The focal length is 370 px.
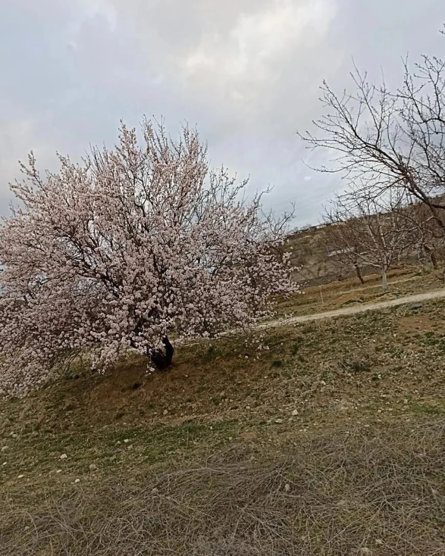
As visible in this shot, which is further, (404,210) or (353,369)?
(353,369)

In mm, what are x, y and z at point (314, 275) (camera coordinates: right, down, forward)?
(7587, -228, 31031)

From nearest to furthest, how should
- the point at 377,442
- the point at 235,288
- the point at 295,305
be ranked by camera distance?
the point at 377,442
the point at 235,288
the point at 295,305

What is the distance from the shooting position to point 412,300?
11070 millimetres

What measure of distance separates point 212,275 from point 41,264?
11.8ft

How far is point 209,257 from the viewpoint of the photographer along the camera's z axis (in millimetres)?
8672

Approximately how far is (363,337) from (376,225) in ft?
35.7

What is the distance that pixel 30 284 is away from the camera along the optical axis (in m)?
7.96

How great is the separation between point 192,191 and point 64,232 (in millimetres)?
3089

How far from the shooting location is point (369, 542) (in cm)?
308

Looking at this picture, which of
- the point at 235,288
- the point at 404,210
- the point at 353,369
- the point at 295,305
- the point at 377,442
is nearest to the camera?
the point at 377,442

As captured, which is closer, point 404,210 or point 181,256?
point 404,210

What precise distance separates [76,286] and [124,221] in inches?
68.6

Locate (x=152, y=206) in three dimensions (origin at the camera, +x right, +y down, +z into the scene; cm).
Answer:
(-159, -165, 857)

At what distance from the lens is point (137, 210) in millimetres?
8414

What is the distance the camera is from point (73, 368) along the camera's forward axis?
11273 millimetres

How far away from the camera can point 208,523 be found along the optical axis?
3652 mm

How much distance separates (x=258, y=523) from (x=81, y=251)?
20.0 ft

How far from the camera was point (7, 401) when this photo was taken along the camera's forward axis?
1024 centimetres

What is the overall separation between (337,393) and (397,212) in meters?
3.22

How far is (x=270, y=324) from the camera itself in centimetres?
1121

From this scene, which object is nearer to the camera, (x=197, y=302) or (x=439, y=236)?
(x=439, y=236)

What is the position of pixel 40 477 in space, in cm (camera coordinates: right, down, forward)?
(-277, 305, 570)
